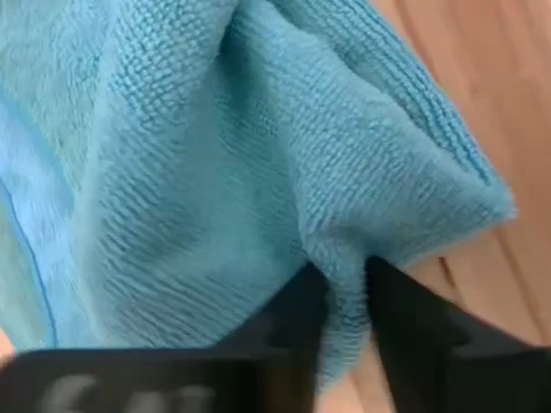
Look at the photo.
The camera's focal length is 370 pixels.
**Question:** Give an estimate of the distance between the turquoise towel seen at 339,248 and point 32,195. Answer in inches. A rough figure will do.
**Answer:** 5 inches.

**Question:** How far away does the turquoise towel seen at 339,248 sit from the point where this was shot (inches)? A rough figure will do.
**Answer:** 4 inches.

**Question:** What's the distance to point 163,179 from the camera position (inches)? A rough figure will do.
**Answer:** 4 inches.

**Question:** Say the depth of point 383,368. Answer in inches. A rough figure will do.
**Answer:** 3 inches.

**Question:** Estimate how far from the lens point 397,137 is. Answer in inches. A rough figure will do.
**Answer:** 3 inches.

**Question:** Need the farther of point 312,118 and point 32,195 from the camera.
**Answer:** Point 32,195.

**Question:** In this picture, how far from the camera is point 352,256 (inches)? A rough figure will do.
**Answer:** 4 inches.

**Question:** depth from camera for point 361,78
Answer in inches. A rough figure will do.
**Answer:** 4 inches.

